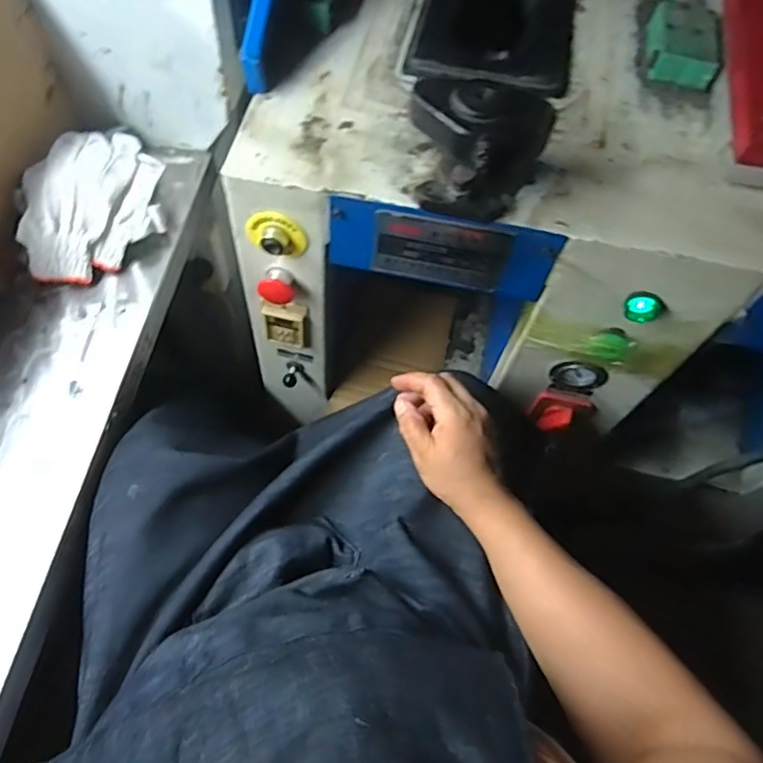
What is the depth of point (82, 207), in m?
0.651
